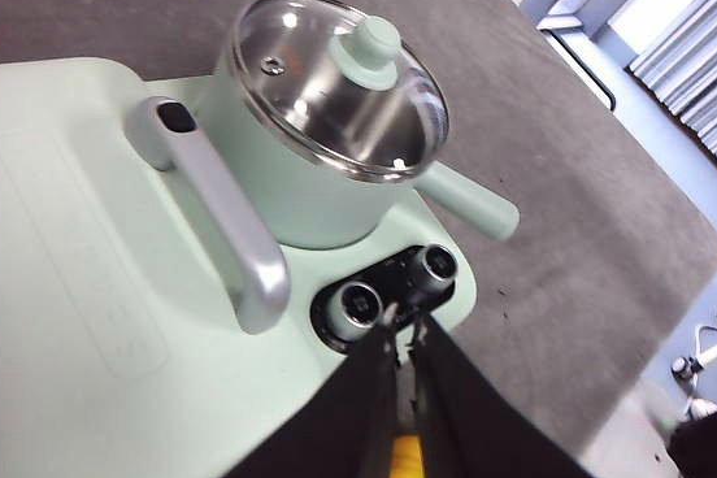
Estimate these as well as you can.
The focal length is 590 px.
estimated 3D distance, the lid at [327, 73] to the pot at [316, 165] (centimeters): 6.6
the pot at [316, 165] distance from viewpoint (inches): 13.3
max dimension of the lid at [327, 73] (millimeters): 154
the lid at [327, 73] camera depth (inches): 14.5
